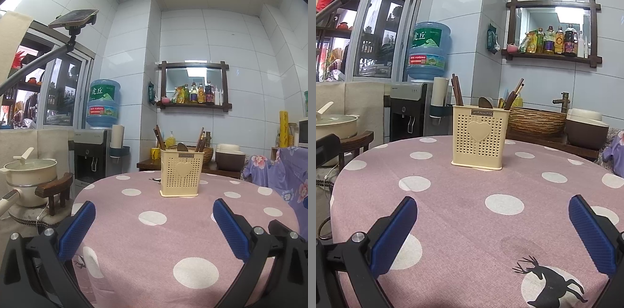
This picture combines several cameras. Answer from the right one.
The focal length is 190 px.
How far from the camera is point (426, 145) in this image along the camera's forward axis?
67.2 cm

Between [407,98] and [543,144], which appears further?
[407,98]

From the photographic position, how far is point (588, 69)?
1066 millimetres

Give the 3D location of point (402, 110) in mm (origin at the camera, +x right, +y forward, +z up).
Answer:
(-438, 1137, 272)

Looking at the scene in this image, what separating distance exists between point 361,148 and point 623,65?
1669 millimetres

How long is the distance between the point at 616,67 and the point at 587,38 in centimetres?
30.9

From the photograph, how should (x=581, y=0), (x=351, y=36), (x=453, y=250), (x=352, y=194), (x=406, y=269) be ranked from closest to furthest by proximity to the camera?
(x=406, y=269)
(x=453, y=250)
(x=352, y=194)
(x=351, y=36)
(x=581, y=0)

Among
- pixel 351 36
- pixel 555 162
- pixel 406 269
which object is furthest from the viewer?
pixel 351 36

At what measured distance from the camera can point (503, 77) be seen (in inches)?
56.59

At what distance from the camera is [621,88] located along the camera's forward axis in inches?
37.80

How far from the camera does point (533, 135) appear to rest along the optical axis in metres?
1.00

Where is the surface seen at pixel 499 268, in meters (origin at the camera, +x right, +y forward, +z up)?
(0.030, 0.185, -0.131)

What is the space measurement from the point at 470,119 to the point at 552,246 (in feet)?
1.12

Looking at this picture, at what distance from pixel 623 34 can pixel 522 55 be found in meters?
0.85

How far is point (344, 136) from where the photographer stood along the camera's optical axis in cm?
63.5

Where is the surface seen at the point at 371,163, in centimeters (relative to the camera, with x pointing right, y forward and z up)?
(-26.2, 45.6, -2.9)

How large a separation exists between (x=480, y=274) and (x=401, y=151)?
0.48 meters

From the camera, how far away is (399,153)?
559 mm

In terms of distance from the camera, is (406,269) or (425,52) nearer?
(406,269)

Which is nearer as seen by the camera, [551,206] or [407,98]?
[551,206]

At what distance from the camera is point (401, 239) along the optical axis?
8.9 cm

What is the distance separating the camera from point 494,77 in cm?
136.7

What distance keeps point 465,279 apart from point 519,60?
1.51m
